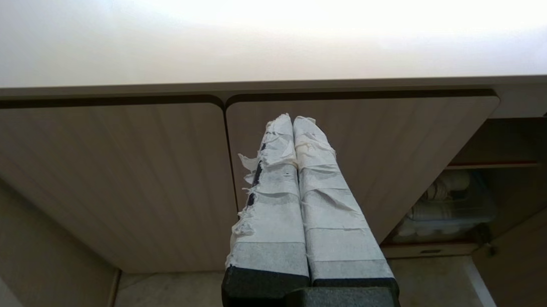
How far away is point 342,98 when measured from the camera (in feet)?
1.571

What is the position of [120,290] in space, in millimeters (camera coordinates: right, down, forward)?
(-553, 497, 1166)

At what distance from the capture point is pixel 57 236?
0.840 meters

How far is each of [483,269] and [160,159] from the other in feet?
3.870

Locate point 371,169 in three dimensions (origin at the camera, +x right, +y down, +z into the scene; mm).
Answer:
(193, 32, 651)

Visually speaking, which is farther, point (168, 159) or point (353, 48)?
point (168, 159)

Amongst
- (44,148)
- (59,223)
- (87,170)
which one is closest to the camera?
(44,148)

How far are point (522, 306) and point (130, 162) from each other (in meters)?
1.193

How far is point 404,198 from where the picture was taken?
76.7 cm

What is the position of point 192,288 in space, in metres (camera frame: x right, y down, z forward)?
(-0.293, 0.490, 1.178)

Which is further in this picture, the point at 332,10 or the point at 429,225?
the point at 429,225

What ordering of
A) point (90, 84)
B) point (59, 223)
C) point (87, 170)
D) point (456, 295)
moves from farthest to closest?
point (456, 295) → point (59, 223) → point (87, 170) → point (90, 84)

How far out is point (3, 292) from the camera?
67.8 centimetres

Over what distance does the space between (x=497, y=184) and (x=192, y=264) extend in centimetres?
103.4

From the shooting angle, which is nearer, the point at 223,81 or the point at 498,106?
the point at 223,81

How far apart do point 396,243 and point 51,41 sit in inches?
45.66

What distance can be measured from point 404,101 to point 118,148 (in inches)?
18.27

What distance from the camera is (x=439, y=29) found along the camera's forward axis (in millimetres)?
520

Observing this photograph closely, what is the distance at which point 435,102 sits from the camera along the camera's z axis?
1.623 ft

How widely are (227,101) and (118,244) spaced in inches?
26.26

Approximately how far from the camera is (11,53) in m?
0.468

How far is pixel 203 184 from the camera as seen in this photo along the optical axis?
0.662 metres

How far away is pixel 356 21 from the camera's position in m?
0.527
